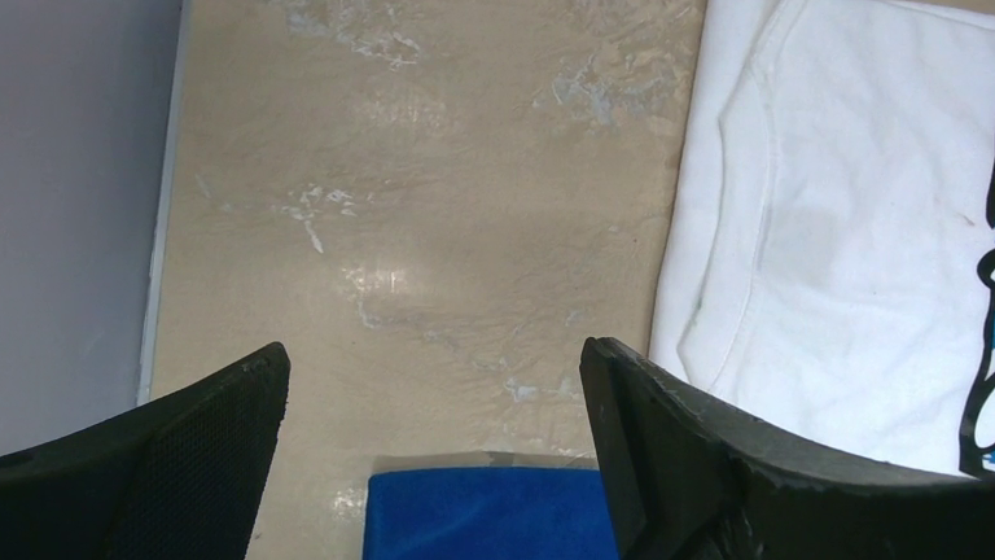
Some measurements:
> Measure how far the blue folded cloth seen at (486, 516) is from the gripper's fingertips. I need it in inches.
I estimate 6.8 inches.
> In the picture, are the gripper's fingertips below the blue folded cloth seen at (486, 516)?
No.
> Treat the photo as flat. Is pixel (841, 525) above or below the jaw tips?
In the photo, pixel (841, 525) is below the jaw tips.
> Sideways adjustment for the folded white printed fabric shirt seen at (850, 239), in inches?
8.2 inches to the right to line up with the folded white printed fabric shirt seen at (850, 239).
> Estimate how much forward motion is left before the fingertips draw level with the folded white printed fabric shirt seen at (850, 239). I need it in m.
The folded white printed fabric shirt seen at (850, 239): 0.122 metres.
